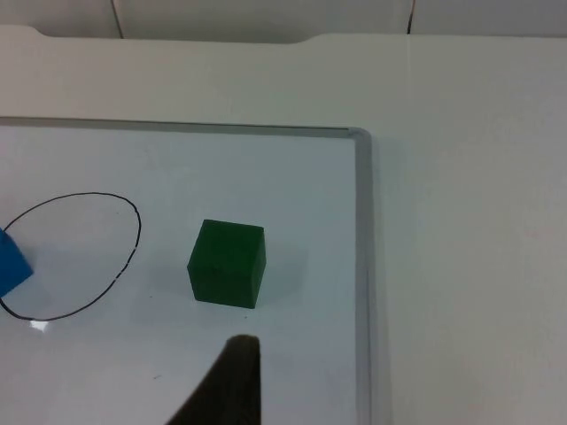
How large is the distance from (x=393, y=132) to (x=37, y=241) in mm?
367

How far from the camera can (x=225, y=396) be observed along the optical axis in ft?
0.297

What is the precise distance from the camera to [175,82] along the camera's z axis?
0.652 metres

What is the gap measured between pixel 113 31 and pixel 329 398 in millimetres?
615

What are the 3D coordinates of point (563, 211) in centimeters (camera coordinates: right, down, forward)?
(25.3, -1.5, 49.3)

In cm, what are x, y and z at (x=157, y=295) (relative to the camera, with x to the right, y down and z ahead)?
(-10.2, 5.5, 44.2)

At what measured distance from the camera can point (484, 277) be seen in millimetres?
446

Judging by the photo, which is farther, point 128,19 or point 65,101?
point 128,19

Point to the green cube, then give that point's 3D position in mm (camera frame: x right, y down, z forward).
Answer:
(228,263), at (-40, 26, 398)

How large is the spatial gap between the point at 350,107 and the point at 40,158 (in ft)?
1.099

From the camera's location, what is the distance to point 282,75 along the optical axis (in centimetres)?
65.6

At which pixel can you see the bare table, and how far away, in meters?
[469,221], 0.488 meters

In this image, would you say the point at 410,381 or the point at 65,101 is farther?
the point at 65,101

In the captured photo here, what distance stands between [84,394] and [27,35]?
1.819ft

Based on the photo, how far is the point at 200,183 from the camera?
1.736 ft

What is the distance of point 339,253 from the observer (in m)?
0.465

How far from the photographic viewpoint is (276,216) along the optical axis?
497 mm

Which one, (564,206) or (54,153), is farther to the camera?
(54,153)

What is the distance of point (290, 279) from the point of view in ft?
1.472
